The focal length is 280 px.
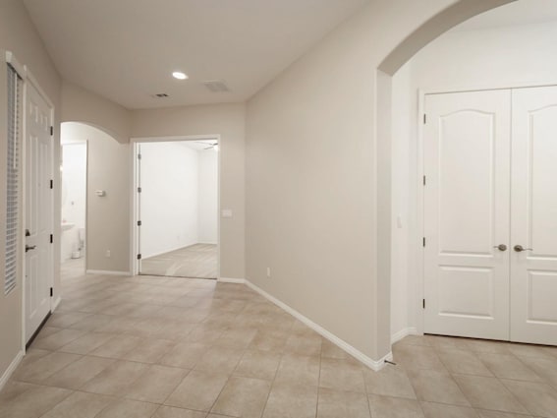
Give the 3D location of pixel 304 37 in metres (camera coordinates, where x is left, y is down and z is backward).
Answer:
(-0.27, -1.75, -2.80)

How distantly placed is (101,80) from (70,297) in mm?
3059

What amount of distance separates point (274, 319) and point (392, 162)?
7.01 feet

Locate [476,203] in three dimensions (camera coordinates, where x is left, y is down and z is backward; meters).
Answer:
(-1.97, -0.06, -2.63)

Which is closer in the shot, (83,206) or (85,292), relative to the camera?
(85,292)

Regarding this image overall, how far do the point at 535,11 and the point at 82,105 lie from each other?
5484 mm

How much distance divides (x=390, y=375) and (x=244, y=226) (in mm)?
3140

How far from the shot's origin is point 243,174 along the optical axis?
4.69 metres

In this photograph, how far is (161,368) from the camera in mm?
2249

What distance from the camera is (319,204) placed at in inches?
111

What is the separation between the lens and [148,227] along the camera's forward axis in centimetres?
687

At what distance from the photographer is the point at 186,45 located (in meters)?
3.03

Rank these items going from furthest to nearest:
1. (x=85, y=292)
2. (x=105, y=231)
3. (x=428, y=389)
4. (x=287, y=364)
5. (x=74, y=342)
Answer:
(x=105, y=231)
(x=85, y=292)
(x=74, y=342)
(x=287, y=364)
(x=428, y=389)

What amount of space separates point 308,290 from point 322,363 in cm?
83

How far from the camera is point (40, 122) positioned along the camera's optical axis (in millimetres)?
3015

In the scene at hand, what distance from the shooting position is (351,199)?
2.41 metres

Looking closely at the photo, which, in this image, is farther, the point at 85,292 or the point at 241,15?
the point at 85,292

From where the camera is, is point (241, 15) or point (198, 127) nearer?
point (241, 15)

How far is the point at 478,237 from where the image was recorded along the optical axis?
2636 millimetres

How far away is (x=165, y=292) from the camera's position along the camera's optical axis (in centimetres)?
420

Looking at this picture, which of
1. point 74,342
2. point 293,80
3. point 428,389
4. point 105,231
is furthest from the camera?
point 105,231

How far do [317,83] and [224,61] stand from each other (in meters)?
1.26

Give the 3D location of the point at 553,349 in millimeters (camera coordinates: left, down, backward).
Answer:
(-2547, 1299, -2430)
